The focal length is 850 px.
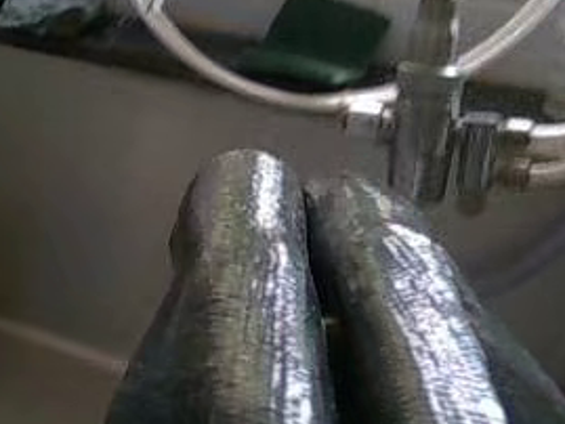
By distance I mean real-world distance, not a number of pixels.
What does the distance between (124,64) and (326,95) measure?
4.92 inches

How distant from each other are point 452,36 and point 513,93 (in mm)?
161

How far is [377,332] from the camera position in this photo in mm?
67

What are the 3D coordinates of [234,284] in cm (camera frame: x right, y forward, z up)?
(-0.4, 6.6, -0.6)

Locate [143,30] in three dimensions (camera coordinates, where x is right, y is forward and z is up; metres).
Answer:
(-0.087, 0.514, 0.114)

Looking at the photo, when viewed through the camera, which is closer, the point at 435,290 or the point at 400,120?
the point at 435,290

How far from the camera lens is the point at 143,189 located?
0.523 metres

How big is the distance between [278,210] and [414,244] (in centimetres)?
1.3

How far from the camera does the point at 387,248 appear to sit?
0.249 ft

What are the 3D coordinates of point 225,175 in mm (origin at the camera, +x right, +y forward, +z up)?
(-6, 86, 4)

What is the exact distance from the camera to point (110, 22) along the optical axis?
20.66 inches

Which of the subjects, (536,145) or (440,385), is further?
(536,145)

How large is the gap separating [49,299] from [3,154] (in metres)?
0.113

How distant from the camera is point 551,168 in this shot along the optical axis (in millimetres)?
331

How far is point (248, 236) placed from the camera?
0.237 feet

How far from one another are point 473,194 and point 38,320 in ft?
1.248

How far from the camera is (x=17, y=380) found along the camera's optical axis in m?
0.577

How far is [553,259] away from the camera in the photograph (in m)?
0.446

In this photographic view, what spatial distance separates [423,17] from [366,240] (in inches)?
9.93

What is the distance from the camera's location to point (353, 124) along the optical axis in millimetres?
333
